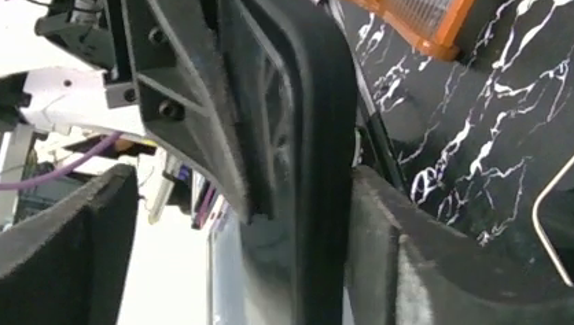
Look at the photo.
Point 219,259 appears at a camera distance of 1.094 m.
Taking depth into account, point 67,50 and point 39,232 are 0.296 m apart.
For point 39,232 versus point 206,259, the deeper object is point 206,259.
